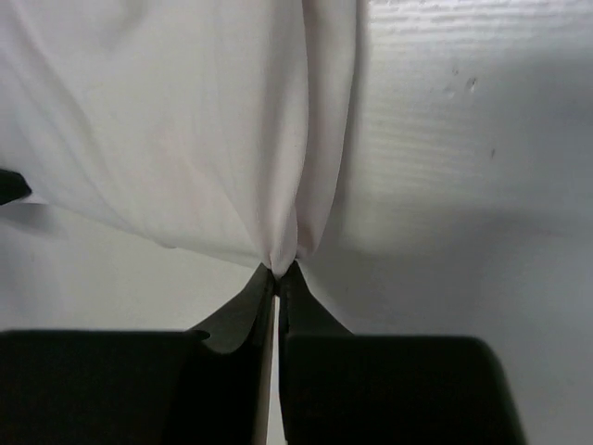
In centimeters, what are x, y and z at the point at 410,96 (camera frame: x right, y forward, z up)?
(3.8, 12.0, 4.3)

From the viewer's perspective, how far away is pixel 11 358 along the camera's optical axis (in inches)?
1.27

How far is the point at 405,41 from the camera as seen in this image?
0.375ft

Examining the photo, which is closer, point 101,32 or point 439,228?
point 439,228

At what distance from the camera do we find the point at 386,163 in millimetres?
132

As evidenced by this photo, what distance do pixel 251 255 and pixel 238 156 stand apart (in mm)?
48

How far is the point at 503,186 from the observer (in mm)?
117

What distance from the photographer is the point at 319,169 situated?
139 millimetres

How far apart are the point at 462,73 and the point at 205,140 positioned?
0.344 feet

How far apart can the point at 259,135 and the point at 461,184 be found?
0.244 ft

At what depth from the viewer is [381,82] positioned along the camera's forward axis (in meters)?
0.122

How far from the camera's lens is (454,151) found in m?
0.120

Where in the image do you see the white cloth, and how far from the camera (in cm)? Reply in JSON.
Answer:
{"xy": [185, 139], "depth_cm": 16.8}

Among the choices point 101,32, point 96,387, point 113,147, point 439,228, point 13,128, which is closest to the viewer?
point 96,387

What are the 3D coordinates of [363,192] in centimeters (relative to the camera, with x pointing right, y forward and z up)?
(2.6, 14.0, 1.4)

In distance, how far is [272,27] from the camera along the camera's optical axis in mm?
123

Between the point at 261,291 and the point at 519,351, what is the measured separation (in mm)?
102

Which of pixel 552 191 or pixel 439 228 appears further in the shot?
pixel 439 228
